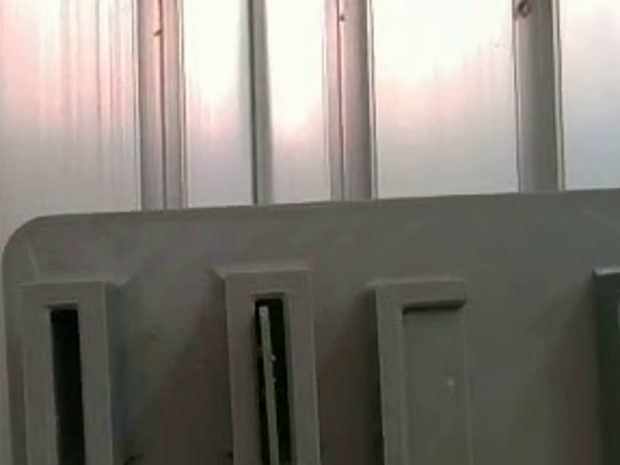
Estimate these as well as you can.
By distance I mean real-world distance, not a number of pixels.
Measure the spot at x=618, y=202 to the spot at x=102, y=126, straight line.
4.2 in
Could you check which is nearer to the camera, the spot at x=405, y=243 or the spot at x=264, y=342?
the spot at x=264, y=342
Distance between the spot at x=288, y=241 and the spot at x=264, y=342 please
1.2 in
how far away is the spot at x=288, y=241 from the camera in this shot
6.8 in
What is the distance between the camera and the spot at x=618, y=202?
7.1 in
